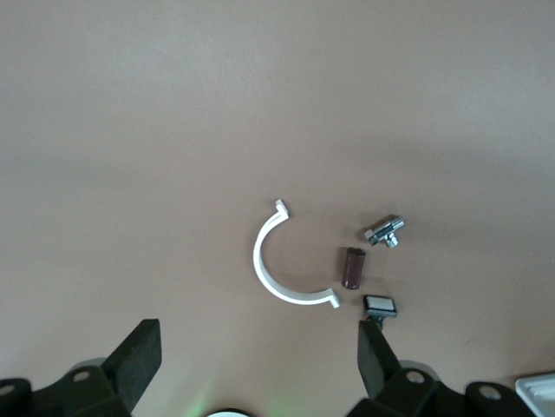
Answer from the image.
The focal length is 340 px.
Compute the depth of the point at column 519, row 162 in camera coordinates. Report lengths in cm. Answer: approximately 47.8 cm
what is distance of the point at column 396, row 115 to the camera
Report lengths in cm. Answer: approximately 47.1 cm
Estimate the camera's range to the point at column 453, row 288. Report lengths in cm. Answer: approximately 54.7 cm
Depth reading at the point at column 146, row 24? Report lengths in cm. Answer: approximately 45.6 cm
Distance of the point at column 294, row 102 from camera < 30 cm? Answer: no
How far does the point at column 378, row 208 lie from the point of view of this shot? Report lengths in cm. Answer: approximately 51.4 cm
need distance the point at column 396, row 115 to the point at column 146, row 24
Report lengths in cm. Answer: approximately 36.8 cm
